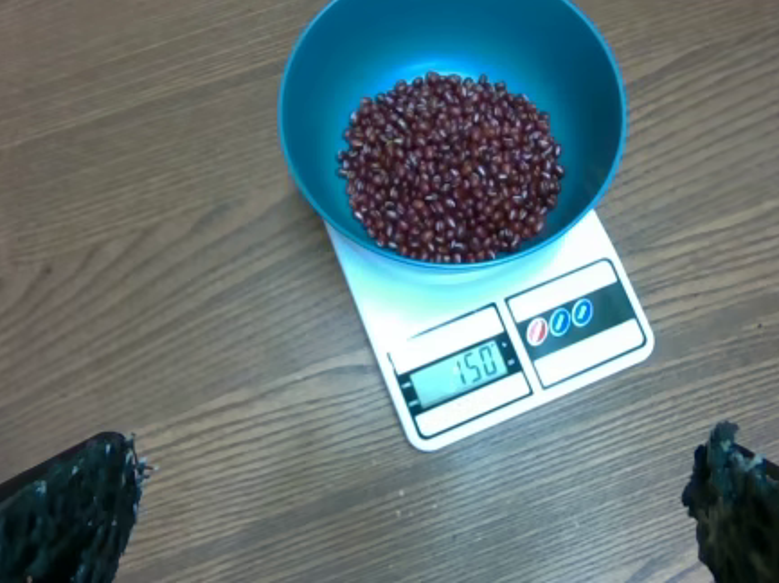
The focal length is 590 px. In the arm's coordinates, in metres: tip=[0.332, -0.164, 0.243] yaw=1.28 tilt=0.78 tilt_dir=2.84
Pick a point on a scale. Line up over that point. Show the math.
Scale: at (495, 339)
Going straight down, the gripper lands at: (415, 458)
Gap right in the picture ≈ 0.045 m
Gap up in the picture ≈ 0.065 m
Picture right, in the arm's axes = (cos(yaw), sin(yaw)) = (cos(1.28), sin(1.28)) = (0.287, 0.958)
Picture up, in the arm's axes = (-sin(yaw), cos(yaw)) = (-0.958, 0.287)
Move = gap right × picture right + gap up × picture up = 0.045 × (0.287, 0.958) + 0.065 × (-0.958, 0.287) = (-0.049, 0.062) m
Goal = tip + move = (0.332, -0.164) + (-0.049, 0.062) = (0.283, -0.102) m
Length of the move = √((-0.049)² + 0.062²) = 0.079 m
Lined up to begin with (within 0.02 m)? 0.079 ≥ 0.02, so no
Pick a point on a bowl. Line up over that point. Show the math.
Bowl: at (459, 17)
Going straight down, the gripper lands at: (415, 458)
Gap right in the picture ≈ 0.022 m
Gap up in the picture ≈ 0.236 m
Picture right, in the arm's axes = (cos(yaw), sin(yaw)) = (cos(1.28), sin(1.28)) = (0.287, 0.958)
Picture up, in the arm's axes = (-sin(yaw), cos(yaw)) = (-0.958, 0.287)
Move = gap right × picture right + gap up × picture up = 0.022 × (0.287, 0.958) + 0.236 × (-0.958, 0.287) = (-0.220, 0.089) m
Goal = tip + move = (0.332, -0.164) + (-0.220, 0.089) = (0.112, -0.075) m
Length of the move = √((-0.220)² + 0.089²) = 0.237 m
Lined up to begin with (within 0.02 m)? 0.237 ≥ 0.02, so no
